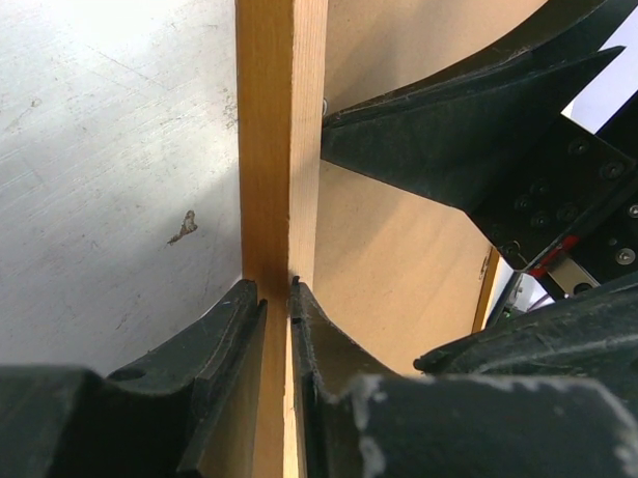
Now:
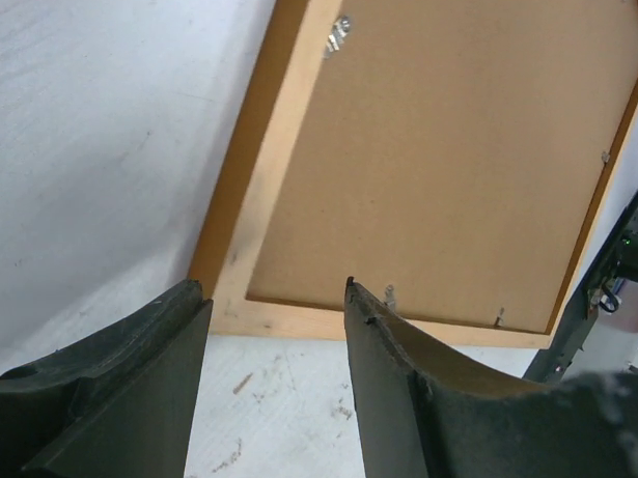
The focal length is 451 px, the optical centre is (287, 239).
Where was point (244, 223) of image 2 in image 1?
moved
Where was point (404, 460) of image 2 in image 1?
on the gripper
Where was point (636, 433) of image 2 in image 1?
on the gripper
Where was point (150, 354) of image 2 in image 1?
on the gripper
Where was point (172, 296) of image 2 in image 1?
on the gripper
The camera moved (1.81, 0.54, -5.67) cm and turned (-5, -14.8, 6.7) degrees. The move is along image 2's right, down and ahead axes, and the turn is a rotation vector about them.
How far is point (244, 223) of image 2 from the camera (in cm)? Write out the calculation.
Match in image 1: it moved, so can't triangulate
Depth ≈ 16.9 cm
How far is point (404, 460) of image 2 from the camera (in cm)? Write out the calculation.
Match in image 1: it moves with the camera, so can't triangulate
Depth ≈ 6.8 cm
